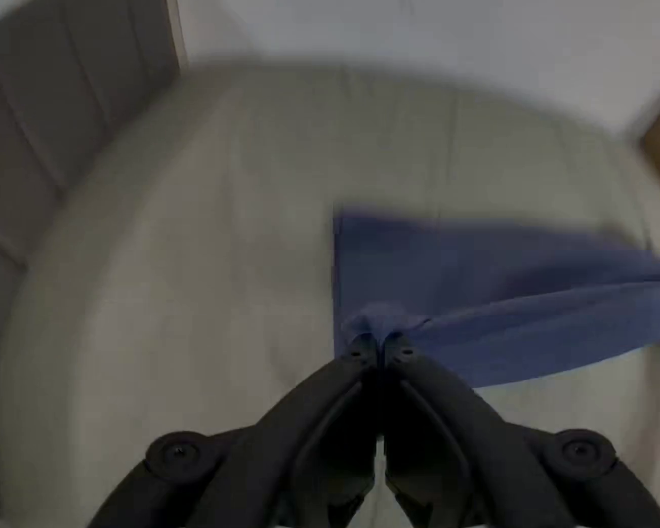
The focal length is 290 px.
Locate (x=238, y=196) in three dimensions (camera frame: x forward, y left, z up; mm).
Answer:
(331, 111, 78)

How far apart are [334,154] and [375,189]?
0.080 meters

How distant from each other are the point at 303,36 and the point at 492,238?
0.638 metres

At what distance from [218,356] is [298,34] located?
700 mm

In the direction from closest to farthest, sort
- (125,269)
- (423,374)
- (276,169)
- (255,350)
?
(423,374), (255,350), (125,269), (276,169)

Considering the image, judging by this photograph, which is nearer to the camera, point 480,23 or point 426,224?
point 426,224

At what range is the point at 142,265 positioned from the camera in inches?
11.31

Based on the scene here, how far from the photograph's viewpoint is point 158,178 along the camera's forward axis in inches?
13.59

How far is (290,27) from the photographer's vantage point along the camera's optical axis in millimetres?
533

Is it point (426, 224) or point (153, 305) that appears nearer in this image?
point (153, 305)

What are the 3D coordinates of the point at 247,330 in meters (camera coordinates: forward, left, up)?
(0.261, 0.077, -0.063)

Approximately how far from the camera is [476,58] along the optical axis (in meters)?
0.518

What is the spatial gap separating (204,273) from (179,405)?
0.134m

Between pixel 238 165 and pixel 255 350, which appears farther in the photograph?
pixel 238 165

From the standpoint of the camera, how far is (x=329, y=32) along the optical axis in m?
0.534

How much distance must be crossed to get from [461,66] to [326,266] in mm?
631

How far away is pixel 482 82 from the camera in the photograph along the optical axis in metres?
0.498

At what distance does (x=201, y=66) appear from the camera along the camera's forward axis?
1.639 feet

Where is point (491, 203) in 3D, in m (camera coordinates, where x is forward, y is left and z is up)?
(0.333, -0.213, 0.076)

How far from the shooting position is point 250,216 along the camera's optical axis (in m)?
0.318

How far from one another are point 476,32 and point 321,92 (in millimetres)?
427

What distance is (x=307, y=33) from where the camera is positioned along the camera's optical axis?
544 mm

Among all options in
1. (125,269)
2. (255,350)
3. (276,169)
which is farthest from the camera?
(276,169)
